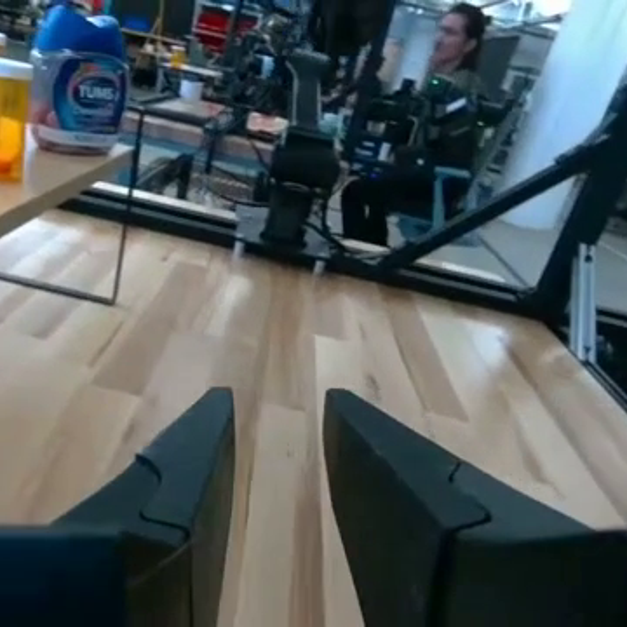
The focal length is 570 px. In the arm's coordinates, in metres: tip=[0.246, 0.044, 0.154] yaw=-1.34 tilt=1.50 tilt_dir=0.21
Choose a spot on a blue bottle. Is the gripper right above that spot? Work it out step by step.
Blue bottle: pixel (80, 79)
Spot straight below the gripper: below the picture
Error right in the picture ≈ -0.125 m
Error up in the picture ≈ 0.319 m
Picture right, in the arm's axes = (cos(yaw), sin(yaw)) = (cos(-1.34), sin(-1.34)) = (0.229, -0.973)
Picture up, in the arm's axes = (-sin(yaw), cos(yaw)) = (0.973, 0.229)
Move = error right × picture right + error up × picture up = -0.125 × (0.229, -0.973) + 0.319 × (0.973, 0.229) = (0.282, 0.195) m
Target = tip + move = (0.246, 0.044) + (0.282, 0.195) = (0.528, 0.239) m
Length of the move = √(0.282² + 0.195²) = 0.343 m
Lined up (within 0.02 m)? 0.343 ≥ 0.02, so no
